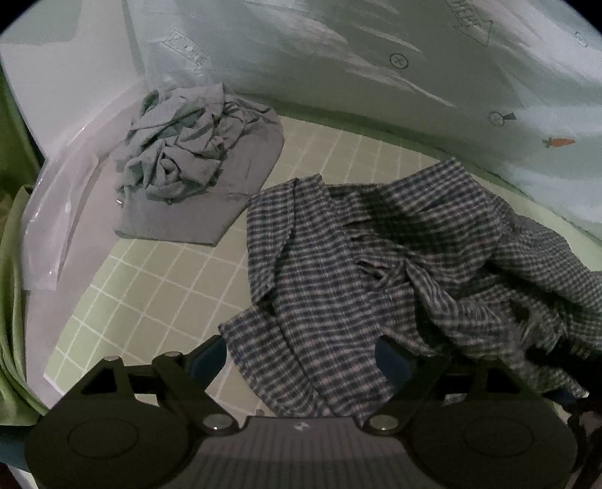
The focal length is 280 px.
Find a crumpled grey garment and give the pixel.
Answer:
[188, 151]

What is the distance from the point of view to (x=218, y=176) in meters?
0.37

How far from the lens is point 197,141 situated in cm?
35.6

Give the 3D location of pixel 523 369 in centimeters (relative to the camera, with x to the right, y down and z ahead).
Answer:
(26.6, 12.2, 23.0)

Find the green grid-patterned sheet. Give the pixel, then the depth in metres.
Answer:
(150,286), 0.291 metres

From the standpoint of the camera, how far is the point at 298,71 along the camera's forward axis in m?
0.42

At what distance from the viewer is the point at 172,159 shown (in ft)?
1.12

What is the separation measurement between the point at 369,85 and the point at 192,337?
0.47 metres

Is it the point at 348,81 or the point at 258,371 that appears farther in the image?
the point at 348,81

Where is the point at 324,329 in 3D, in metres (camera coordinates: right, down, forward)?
(0.024, 0.059, 0.254)

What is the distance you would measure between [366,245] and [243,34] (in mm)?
445

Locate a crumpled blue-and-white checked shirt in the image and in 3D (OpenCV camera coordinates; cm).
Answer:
(376, 263), at (8.6, -0.3, 29.5)

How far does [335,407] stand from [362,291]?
116mm

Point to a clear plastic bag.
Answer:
(56, 210)

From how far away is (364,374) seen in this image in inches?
8.94

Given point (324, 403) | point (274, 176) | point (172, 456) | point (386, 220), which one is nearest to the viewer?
point (172, 456)

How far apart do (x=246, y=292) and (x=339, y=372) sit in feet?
0.43

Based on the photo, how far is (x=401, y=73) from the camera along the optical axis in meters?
0.36

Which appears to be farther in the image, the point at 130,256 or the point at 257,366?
the point at 130,256

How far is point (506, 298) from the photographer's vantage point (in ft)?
0.92

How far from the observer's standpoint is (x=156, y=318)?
0.27 m
